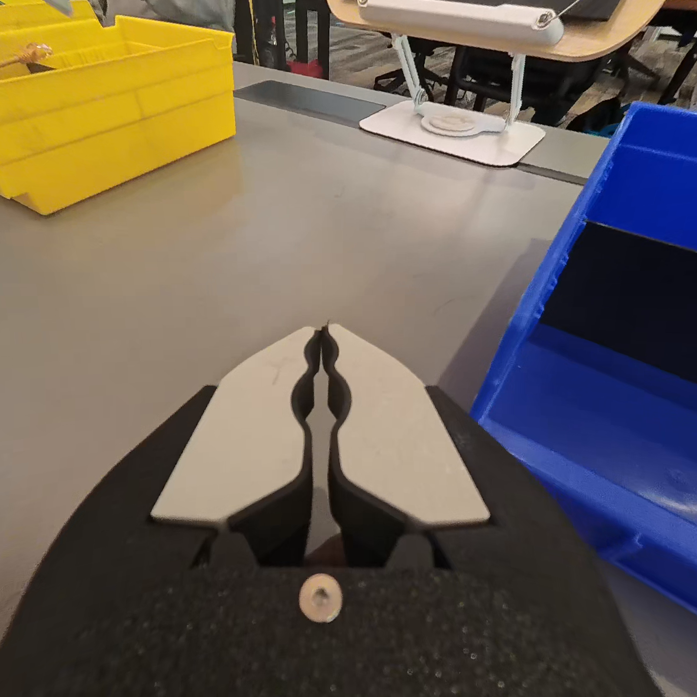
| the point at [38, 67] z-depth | 39.5 centimeters |
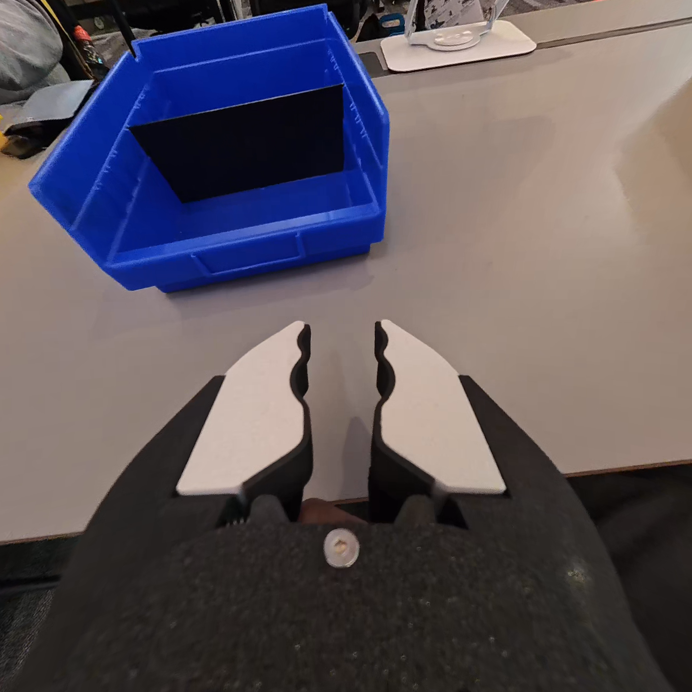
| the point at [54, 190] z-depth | 18.0 centimeters |
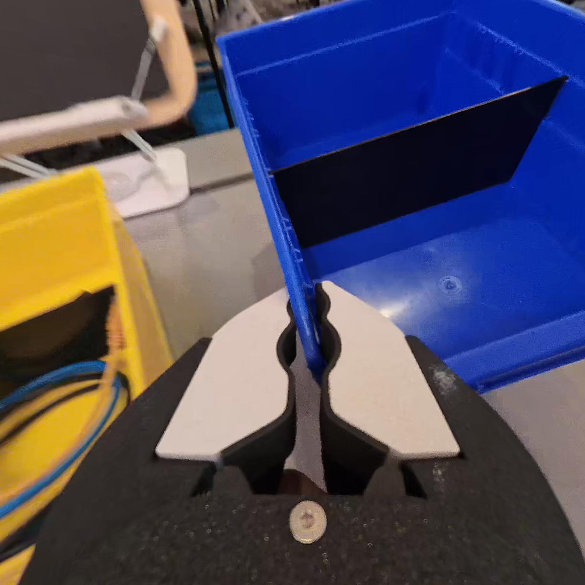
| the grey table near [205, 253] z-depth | 37.6 centimeters |
